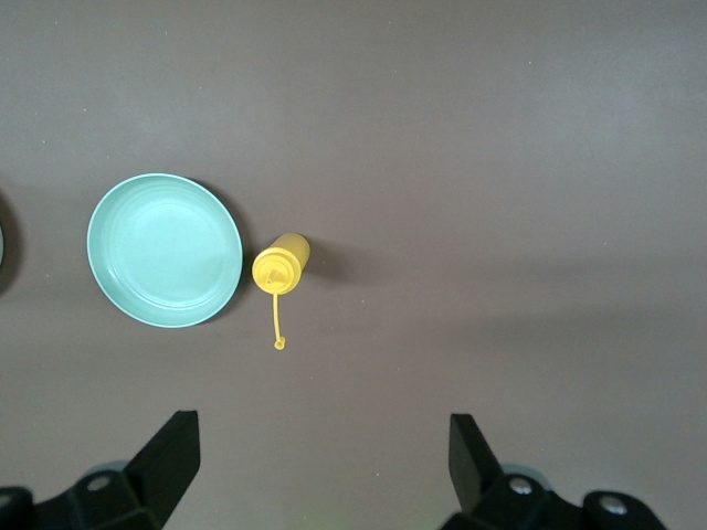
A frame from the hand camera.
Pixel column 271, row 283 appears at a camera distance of 0.41 m.
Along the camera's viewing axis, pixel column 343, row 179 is 0.54 m out.
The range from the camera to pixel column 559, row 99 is 0.51 m.
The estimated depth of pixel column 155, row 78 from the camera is 0.52 m.
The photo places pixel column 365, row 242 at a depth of 0.55 m.
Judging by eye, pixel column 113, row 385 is 0.61 m from the camera.
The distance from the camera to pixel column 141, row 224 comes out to 0.55 m.
